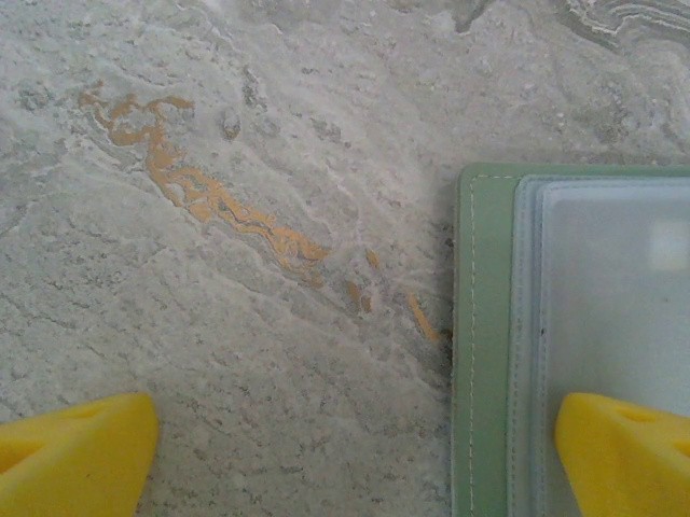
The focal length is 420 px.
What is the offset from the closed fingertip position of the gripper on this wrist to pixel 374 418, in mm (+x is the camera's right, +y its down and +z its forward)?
(4, 2, 6)

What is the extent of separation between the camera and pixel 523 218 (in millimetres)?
93

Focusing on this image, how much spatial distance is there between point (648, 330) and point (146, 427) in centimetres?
11.4

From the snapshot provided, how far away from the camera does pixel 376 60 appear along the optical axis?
105 millimetres

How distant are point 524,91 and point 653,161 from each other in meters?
0.04

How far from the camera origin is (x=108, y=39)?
4.06 inches

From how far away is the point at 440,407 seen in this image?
0.326ft

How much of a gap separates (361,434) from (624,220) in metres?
0.08

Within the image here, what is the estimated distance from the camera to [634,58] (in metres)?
0.11

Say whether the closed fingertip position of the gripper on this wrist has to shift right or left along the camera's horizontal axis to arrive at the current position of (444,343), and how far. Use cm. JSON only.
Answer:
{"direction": "right", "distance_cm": 2.1}

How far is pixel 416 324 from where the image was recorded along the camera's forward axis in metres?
0.10

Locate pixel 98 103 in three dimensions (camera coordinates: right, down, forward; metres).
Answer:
(-0.061, -0.038, 0.102)

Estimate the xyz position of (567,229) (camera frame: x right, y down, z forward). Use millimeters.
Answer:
(48, -6, 92)

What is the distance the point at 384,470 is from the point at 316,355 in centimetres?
3.1

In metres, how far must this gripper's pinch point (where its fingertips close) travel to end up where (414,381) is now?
0.02

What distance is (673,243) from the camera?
3.72 inches

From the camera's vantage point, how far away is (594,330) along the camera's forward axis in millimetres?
95

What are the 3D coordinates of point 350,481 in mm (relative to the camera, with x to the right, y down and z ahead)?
(0, 52, 98)

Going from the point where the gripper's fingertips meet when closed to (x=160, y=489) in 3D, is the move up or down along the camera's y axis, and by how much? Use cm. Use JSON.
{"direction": "down", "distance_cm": 1.8}

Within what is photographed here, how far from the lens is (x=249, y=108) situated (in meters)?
0.10

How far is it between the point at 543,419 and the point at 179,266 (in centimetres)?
9.1

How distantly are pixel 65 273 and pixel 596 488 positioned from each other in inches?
4.82
